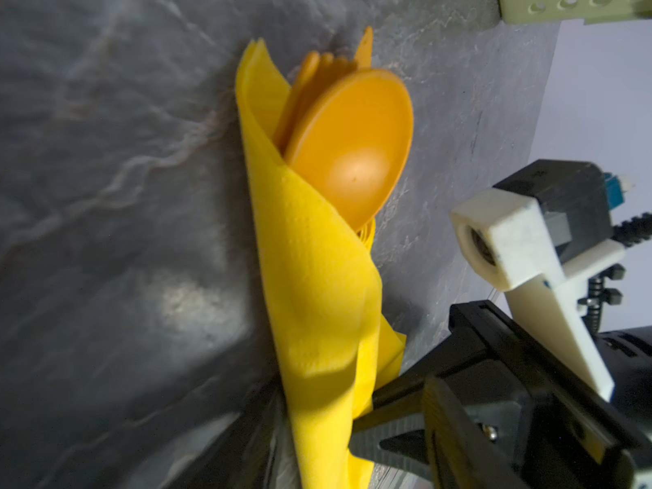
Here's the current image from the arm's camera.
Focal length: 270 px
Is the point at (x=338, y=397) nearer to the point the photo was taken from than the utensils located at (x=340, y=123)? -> No.
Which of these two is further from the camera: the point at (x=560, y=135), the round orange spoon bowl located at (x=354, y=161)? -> The point at (x=560, y=135), I'd say.
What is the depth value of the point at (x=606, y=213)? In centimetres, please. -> Close to 8.8 cm.
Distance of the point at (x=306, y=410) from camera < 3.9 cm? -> No.
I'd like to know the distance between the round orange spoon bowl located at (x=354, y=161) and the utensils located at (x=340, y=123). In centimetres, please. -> Roughly 1.0 cm in a straight line.
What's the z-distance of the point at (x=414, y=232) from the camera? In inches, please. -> Close to 6.2 in.
